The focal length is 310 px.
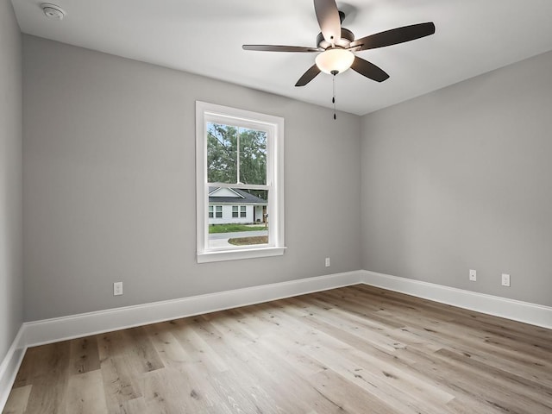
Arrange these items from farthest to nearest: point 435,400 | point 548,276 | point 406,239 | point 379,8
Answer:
1. point 406,239
2. point 548,276
3. point 379,8
4. point 435,400

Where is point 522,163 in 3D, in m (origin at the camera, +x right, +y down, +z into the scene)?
(2.50, -0.44, 3.16)

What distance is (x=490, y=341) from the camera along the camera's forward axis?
2670 mm

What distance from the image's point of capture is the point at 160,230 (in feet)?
10.5

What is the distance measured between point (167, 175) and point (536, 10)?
343cm

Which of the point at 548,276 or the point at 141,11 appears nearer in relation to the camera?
the point at 141,11

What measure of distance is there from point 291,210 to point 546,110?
2.85 m

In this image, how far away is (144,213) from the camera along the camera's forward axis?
312 centimetres

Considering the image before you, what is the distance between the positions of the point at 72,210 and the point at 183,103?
1534 mm

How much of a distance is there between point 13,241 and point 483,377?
341 centimetres

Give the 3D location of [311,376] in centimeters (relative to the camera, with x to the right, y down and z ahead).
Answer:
(24, 115, 211)

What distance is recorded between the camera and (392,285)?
440 centimetres

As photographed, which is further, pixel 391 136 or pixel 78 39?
pixel 391 136

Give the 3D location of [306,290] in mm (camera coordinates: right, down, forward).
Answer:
(418, 1138, 4254)

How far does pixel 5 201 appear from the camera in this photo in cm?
205

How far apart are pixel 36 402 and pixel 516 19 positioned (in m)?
4.27

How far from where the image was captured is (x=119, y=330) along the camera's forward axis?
115 inches

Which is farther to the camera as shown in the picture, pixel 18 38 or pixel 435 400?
pixel 18 38

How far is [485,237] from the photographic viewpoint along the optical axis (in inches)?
135

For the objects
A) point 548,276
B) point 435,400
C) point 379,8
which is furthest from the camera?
point 548,276

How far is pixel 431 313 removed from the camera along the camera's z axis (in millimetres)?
3396

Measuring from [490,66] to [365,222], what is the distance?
98.5 inches

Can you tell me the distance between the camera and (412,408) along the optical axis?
1751mm
